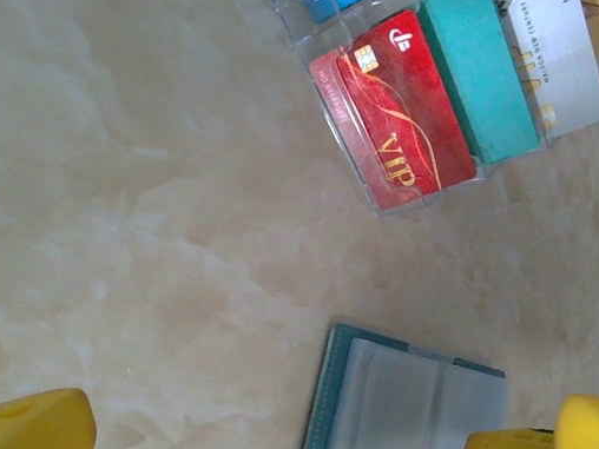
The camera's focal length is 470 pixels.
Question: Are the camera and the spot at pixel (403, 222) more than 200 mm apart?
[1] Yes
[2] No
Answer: [1]

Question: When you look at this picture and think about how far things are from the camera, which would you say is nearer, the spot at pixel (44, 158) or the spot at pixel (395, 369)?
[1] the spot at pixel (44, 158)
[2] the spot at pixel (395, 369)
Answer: [1]

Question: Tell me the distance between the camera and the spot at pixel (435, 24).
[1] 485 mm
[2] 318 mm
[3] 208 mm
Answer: [3]

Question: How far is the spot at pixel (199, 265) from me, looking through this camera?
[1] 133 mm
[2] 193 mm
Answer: [2]

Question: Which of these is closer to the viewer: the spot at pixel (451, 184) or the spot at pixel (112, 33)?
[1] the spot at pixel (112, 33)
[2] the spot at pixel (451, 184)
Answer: [1]

